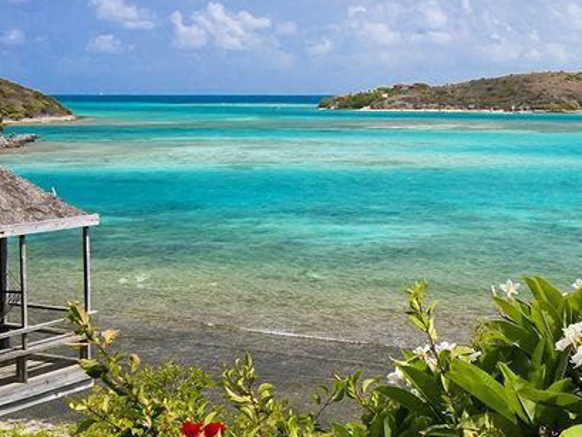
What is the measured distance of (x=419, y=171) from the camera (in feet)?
182

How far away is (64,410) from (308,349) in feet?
14.5

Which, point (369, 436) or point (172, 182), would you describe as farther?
point (172, 182)

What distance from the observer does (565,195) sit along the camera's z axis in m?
42.7

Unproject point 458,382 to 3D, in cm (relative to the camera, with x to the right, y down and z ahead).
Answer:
(35, 34, 207)

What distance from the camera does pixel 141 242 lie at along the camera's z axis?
29.0 meters

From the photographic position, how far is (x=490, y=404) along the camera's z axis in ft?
6.76

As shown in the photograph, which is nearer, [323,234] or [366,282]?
[366,282]

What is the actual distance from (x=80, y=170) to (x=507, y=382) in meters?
54.7

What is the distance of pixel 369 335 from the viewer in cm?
1626

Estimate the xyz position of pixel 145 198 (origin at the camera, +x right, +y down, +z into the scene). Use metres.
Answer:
(-5.87, -0.78, 42.06)

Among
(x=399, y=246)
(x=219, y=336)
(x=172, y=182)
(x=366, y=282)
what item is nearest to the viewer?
(x=219, y=336)

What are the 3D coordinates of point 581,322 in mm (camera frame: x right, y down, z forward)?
(672, 240, 2266)

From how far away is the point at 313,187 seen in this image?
46.9 m

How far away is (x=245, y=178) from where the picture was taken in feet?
170

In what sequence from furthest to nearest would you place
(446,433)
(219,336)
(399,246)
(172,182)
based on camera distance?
(172,182), (399,246), (219,336), (446,433)

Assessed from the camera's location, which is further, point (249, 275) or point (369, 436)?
point (249, 275)

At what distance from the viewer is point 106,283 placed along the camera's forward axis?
72.3 ft

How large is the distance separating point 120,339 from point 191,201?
84.0 ft

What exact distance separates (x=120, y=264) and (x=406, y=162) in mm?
38282

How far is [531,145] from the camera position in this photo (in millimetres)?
78566

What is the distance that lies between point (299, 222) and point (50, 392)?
22.6 metres

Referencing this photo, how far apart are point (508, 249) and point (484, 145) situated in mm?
52575
